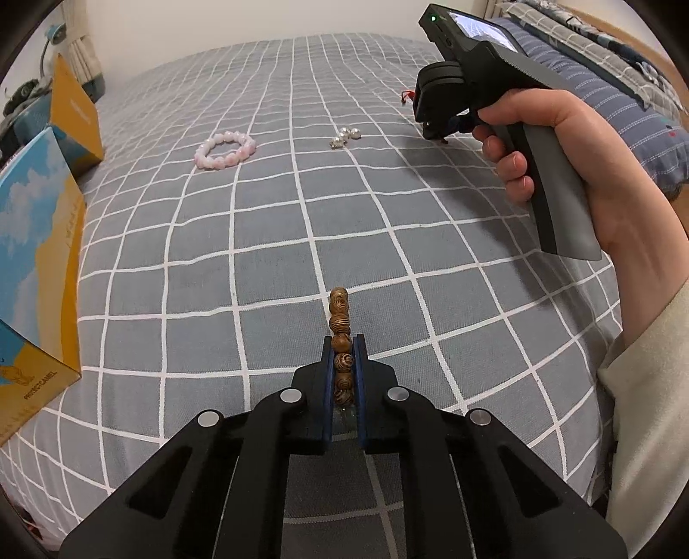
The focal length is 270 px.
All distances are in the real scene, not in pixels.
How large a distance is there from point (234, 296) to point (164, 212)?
0.357ft

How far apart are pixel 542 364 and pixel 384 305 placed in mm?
101

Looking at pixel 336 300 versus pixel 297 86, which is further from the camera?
pixel 297 86

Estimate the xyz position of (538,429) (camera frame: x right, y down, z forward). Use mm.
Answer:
(101, 76, 92)

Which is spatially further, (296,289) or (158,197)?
(158,197)

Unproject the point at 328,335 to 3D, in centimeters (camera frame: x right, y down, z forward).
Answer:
(-0.7, 2.6, 12.7)

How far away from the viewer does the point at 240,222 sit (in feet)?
0.54

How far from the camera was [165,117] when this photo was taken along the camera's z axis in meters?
0.34

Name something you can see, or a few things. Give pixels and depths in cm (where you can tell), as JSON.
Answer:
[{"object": "checked bed", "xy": [267, 224], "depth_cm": 16.3}, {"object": "wooden bead bracelet", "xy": [339, 323]}]

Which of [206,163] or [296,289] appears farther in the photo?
[206,163]

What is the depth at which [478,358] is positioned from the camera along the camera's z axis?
0.12 metres

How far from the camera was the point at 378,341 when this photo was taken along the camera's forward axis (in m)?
0.12

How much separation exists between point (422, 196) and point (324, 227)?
0.267 feet

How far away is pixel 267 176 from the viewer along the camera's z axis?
19.4 cm

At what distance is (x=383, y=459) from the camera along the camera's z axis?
0.303 ft

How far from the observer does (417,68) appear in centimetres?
60.1

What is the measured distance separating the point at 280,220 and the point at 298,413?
0.13m

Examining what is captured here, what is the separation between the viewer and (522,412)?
0.10m
